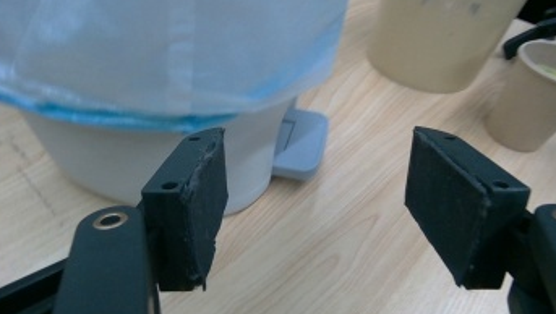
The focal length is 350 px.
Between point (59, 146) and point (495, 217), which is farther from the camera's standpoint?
point (59, 146)

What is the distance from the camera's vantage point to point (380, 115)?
0.35 meters

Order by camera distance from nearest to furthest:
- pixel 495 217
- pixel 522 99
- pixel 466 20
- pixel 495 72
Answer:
pixel 495 217
pixel 522 99
pixel 466 20
pixel 495 72

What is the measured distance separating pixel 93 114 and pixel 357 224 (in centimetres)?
19.0

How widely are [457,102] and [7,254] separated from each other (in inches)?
16.52

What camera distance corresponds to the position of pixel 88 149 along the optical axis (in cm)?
21.1

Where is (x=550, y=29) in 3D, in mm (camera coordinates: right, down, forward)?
(332, -155, 413)

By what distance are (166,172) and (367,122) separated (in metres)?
0.29

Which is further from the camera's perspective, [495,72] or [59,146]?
[495,72]

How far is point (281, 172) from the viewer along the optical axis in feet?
0.86

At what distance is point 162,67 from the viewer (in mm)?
142

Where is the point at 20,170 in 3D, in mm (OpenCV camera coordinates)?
(-200, 11, 280)

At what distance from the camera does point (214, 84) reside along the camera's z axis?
6.00 inches

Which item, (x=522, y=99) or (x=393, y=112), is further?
(x=393, y=112)

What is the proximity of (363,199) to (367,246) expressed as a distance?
0.138ft

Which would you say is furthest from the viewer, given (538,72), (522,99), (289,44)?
(522,99)

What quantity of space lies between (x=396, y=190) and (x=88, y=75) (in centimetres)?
23.5

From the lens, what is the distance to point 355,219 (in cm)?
26.7

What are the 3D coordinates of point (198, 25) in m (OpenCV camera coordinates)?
(-0.029, -0.049, 0.133)

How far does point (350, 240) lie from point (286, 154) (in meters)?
0.08

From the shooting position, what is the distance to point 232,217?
263mm

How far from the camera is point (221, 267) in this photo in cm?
23.6

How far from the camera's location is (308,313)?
0.22m
